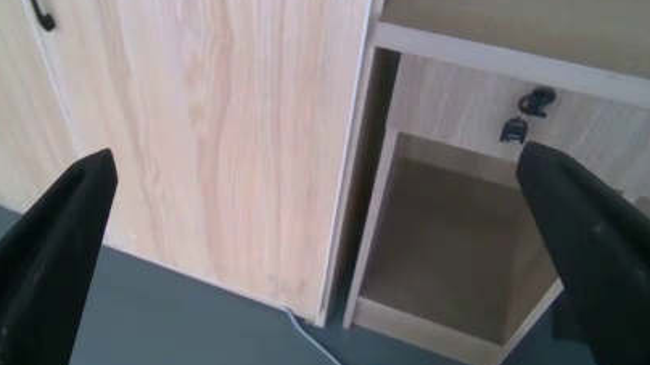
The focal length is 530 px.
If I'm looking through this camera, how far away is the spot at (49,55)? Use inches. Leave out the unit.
26.5
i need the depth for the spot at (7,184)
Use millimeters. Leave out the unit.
954
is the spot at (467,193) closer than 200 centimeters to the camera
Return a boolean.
True
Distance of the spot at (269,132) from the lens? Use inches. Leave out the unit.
26.5
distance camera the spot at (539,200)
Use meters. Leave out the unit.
0.129
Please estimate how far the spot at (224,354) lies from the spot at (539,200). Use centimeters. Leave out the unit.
95.1
